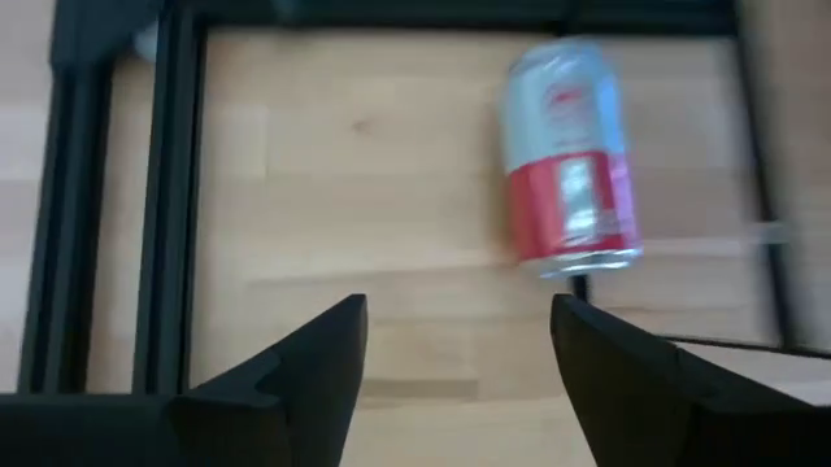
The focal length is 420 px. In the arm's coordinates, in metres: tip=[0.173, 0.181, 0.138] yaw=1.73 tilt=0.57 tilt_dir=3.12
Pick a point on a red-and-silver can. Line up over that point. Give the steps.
Red-and-silver can: pixel (570, 161)
Going straight down, the gripper lands at: (409, 321)
Offset right in the picture: about 0.082 m
Offset up in the picture: about 0.083 m
Picture right, in the arm's axes = (cos(yaw), sin(yaw)) = (cos(1.73), sin(1.73)) = (-0.159, 0.987)
Picture up, in the arm's axes = (-sin(yaw), cos(yaw)) = (-0.987, -0.159)
Move = offset right * picture right + offset up * picture up = 0.082 * (-0.159, 0.987) + 0.083 * (-0.987, -0.159) = (-0.095, 0.068) m
Goal = tip + move = (0.173, 0.181) + (-0.095, 0.068) = (0.078, 0.249) m
Length of the move = sqrt((-0.095)^2 + 0.068^2) = 0.117 m
Lined up to begin with (within 0.02 m)? 0.117 >= 0.02, so no
